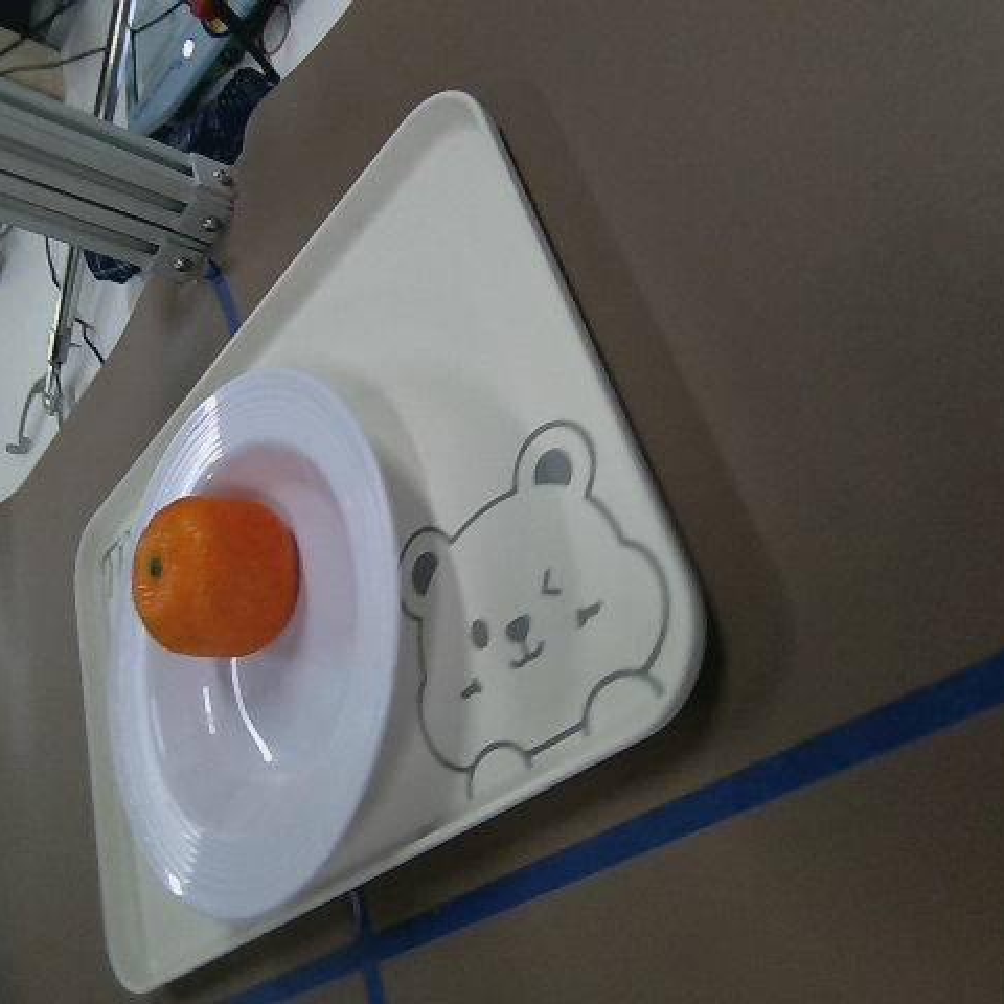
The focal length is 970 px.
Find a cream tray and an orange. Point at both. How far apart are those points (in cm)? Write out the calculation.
Cream tray: at (475, 272), depth ~ 37.0 cm
Orange: at (216, 572), depth ~ 39.7 cm
Difference across the image ~ 15.7 cm
Depth difference = 39.7 - 37.0 = 2.7 cm
Straight-line distance = sqrt(difference across the image**2 + depth difference**2) = sqrt(15.7**2 + 2.7**2) = 15.9 cm
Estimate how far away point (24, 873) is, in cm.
61.9
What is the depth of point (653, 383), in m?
0.30
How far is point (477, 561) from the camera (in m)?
0.35
